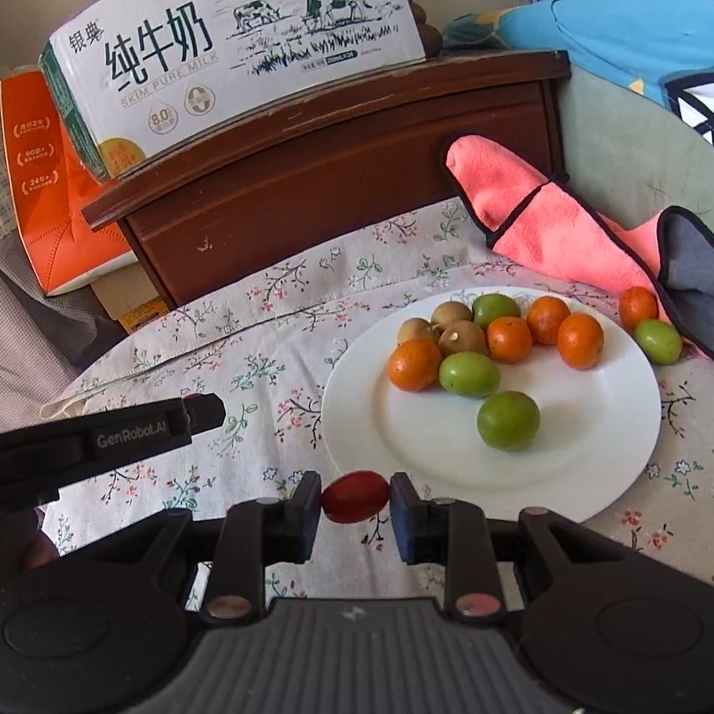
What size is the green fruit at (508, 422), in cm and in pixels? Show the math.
Physical size: about 2.9 cm
Opposite edges: (508, 391), (508, 450)
Size in pixels = 450 - 391 = 59 px
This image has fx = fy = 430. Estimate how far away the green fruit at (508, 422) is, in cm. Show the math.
Depth = focal length * physical size / size in pixels = 430 * 2.9 / 59 = 21.1 cm
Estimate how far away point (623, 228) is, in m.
0.326
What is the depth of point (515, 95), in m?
0.320
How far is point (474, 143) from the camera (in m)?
0.330
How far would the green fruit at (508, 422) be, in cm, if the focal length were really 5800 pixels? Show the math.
Depth = focal length * physical size / size in pixels = 5800 * 2.9 / 59 = 285.1 cm
